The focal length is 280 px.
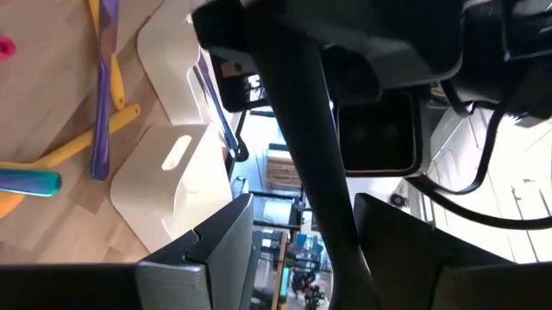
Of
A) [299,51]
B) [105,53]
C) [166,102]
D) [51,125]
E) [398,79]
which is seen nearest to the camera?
[299,51]

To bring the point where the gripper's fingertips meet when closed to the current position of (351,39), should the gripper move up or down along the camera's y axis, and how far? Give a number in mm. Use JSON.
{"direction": "up", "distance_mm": 52}

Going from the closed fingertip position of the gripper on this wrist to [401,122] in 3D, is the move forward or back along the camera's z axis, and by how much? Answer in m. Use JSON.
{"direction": "forward", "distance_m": 0.047}

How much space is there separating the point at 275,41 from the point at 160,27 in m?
0.33

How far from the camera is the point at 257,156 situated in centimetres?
436.9

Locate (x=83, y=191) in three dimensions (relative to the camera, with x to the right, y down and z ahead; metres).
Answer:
(-0.191, 0.035, 0.267)

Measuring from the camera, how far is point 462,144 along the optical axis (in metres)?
3.86

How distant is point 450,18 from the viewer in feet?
0.32

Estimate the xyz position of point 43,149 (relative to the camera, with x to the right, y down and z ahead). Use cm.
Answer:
(-19.1, -0.5, 22.3)

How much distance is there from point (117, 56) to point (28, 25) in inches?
3.71

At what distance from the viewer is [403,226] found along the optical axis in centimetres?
7.5

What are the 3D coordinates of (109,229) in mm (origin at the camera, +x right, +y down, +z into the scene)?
(-191, 82, 308)

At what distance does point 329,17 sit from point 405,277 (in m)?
0.07

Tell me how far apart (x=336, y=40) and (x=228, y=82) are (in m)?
0.12

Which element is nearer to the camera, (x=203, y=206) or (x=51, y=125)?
(x=51, y=125)

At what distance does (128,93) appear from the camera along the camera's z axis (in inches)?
12.56

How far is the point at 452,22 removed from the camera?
0.319ft

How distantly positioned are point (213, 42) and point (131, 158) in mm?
296

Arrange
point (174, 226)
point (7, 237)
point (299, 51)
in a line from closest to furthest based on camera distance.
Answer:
1. point (299, 51)
2. point (7, 237)
3. point (174, 226)

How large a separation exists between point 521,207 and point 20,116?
380.1 cm

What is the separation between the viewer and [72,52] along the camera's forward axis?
0.24 metres

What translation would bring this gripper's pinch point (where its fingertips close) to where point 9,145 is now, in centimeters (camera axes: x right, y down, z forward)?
(-20.4, -2.6, 8.8)

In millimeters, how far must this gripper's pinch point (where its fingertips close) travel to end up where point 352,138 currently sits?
73

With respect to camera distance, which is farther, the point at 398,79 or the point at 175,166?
the point at 175,166

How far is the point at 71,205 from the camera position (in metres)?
0.25

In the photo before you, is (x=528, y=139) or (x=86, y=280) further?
(x=528, y=139)

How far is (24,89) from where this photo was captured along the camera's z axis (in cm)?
20.4
